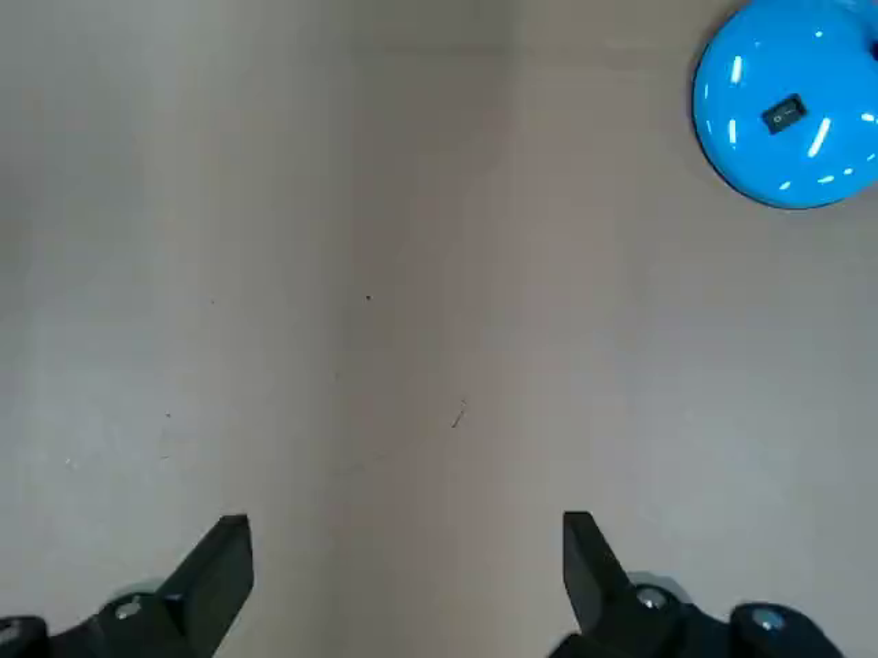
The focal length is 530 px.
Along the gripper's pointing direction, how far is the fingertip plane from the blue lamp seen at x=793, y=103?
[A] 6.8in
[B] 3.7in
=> [A]
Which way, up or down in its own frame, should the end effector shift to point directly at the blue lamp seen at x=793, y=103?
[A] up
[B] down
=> [A]
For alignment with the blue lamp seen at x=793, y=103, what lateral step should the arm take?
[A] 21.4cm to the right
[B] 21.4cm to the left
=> [A]
